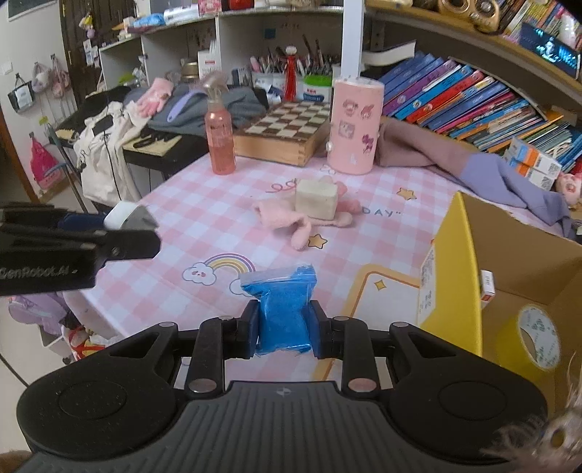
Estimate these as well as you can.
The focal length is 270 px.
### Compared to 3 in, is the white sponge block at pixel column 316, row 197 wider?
Nope.

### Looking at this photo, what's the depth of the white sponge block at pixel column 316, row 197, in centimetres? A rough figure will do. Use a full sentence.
The depth of the white sponge block at pixel column 316, row 197 is 34 cm.

